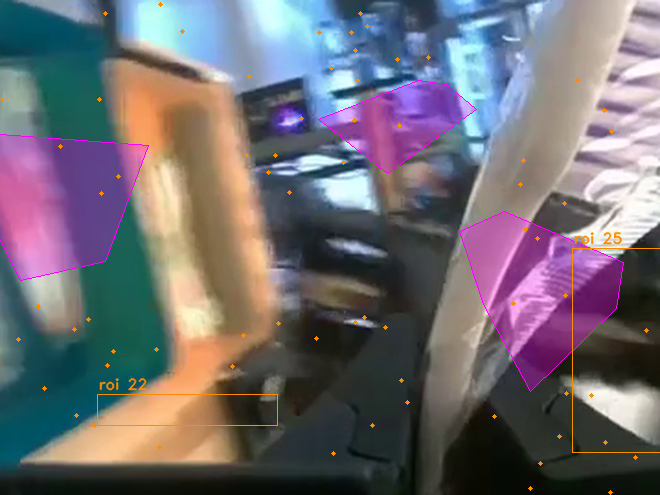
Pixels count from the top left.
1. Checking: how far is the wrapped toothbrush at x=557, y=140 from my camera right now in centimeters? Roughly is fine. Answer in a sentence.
Seen from the camera, the wrapped toothbrush at x=557, y=140 lies at a depth of 7 cm.
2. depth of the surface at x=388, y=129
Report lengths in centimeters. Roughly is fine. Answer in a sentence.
The surface at x=388, y=129 lies at roughly 198 cm from the camera.
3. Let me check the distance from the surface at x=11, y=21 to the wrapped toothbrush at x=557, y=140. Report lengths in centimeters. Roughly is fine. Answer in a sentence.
Measured in 3D, the distance from the surface at x=11, y=21 to the wrapped toothbrush at x=557, y=140 is 41 cm.
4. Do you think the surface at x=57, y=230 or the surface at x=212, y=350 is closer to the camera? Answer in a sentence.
Of the surface at x=57, y=230 and the surface at x=212, y=350, the one in front from the camera's view is the surface at x=57, y=230.
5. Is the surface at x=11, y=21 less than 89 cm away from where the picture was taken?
yes
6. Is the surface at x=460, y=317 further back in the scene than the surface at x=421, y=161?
no
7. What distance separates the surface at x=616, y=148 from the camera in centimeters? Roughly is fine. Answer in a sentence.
Seen from the camera, the surface at x=616, y=148 lies at a depth of 7 cm.
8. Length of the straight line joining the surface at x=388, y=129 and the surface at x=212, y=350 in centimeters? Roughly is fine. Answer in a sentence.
The Euclidean distance from the surface at x=388, y=129 to the surface at x=212, y=350 measures 148 cm.
